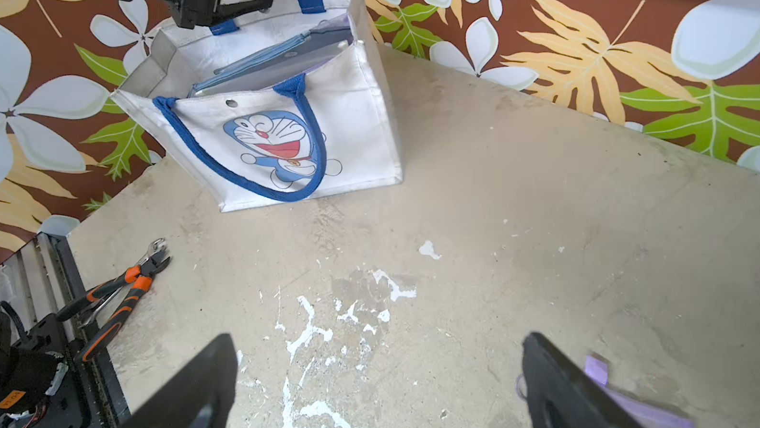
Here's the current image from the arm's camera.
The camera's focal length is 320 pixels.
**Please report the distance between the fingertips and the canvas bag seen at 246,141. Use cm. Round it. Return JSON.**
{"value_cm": 40}

